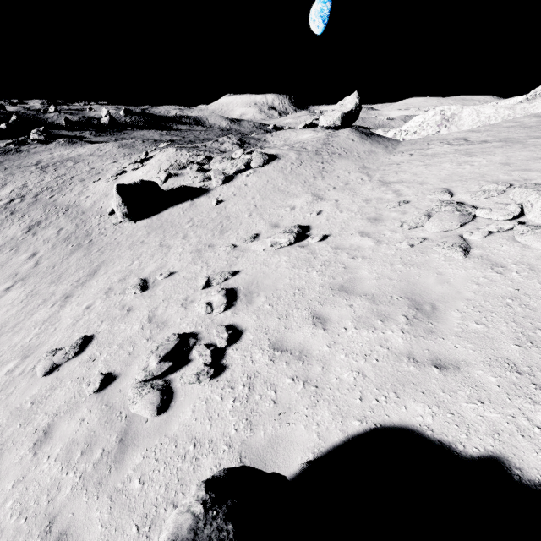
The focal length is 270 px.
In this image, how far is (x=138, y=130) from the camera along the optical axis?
79.3m

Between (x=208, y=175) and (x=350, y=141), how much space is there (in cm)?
1098

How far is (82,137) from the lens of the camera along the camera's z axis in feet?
208

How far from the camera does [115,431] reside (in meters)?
5.02

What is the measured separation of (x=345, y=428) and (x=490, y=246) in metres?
5.57

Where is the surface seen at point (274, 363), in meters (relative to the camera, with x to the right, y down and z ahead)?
(0.07, 1.84, 5.33)

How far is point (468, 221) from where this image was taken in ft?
24.6

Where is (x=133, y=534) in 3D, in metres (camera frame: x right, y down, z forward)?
(-1.81, 3.50, 3.58)

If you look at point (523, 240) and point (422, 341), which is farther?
point (523, 240)

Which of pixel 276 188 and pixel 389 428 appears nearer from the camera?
pixel 389 428

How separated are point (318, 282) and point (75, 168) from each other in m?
36.6

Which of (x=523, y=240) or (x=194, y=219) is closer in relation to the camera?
(x=523, y=240)

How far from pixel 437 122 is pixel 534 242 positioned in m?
19.0

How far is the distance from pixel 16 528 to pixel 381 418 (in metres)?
5.71

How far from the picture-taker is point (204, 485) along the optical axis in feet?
8.66

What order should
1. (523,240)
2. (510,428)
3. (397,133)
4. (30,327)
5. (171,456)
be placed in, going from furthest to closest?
(397,133), (30,327), (523,240), (171,456), (510,428)

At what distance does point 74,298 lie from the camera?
10.6 meters

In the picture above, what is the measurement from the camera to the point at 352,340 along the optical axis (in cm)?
525

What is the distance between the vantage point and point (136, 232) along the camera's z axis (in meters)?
15.5

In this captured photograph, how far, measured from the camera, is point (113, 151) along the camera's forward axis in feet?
131

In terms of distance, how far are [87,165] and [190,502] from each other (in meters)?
39.9

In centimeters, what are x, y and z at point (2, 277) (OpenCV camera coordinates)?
(-1394, 37, 1409)

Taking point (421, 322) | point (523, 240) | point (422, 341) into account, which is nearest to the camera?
point (422, 341)
